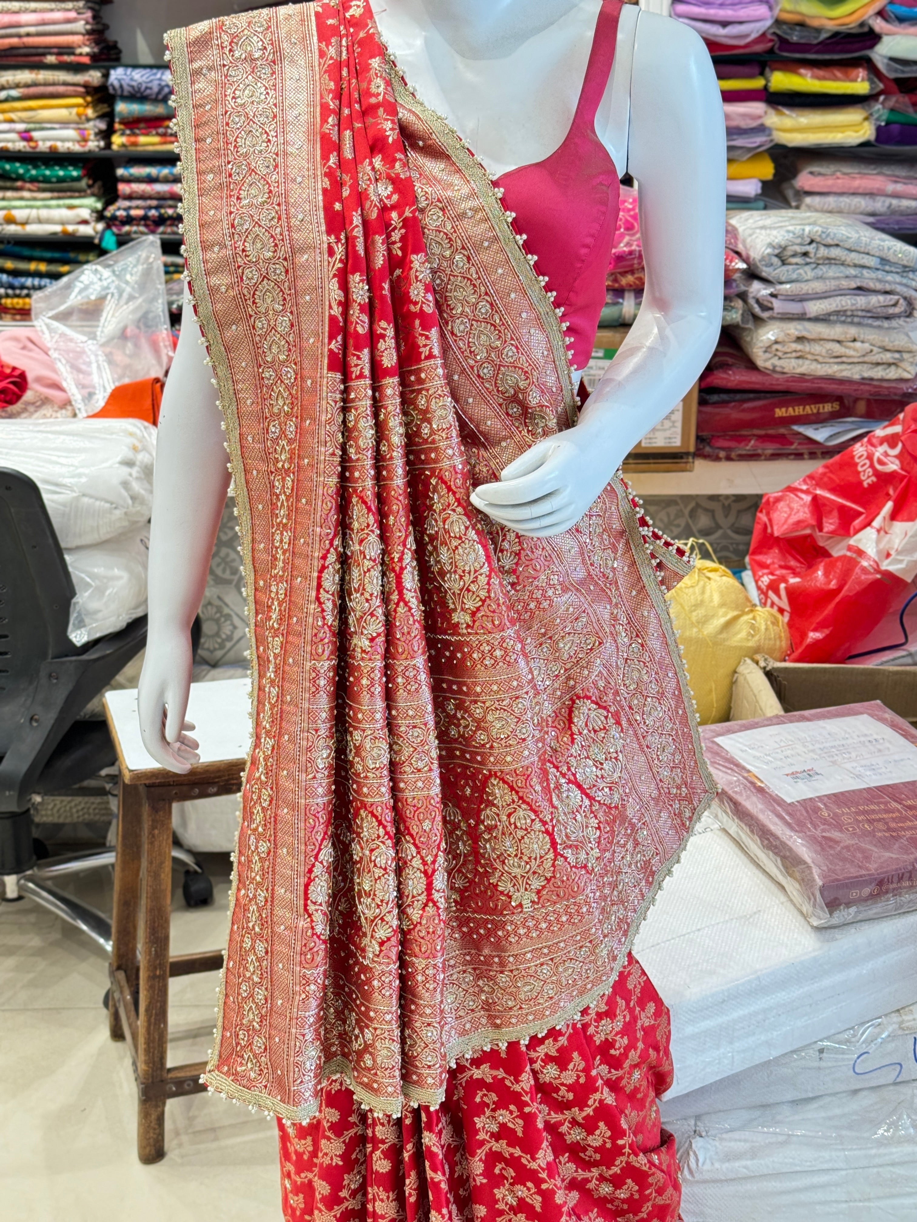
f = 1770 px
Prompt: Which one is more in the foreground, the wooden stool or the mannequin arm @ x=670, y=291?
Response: The mannequin arm is closer to the camera.

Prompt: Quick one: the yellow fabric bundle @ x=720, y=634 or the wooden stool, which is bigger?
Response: The wooden stool.

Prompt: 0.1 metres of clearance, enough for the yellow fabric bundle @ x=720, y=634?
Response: No

